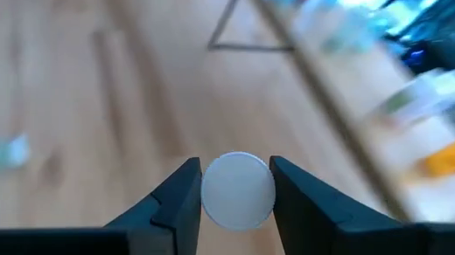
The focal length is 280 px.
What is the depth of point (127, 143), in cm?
34.2
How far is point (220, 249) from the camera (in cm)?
31.2
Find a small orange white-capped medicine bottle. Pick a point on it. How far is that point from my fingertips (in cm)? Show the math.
Where the fingertips would meet: at (239, 168), depth ≈ 10.9 cm
Small orange white-capped medicine bottle: at (237, 190), depth ≈ 9.4 cm
Ahead = object depth − fingertip depth = 9.4 − 10.9 = -1.5 cm
Right of the fingertips ≈ -0.2 cm
Down from the fingertips ≈ 0.5 cm
Straight-line distance = √(ahead² + right² + down²) = √((-1.5)² + (-0.2)² + 0.5²) = 1.6 cm
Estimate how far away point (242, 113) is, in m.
0.45
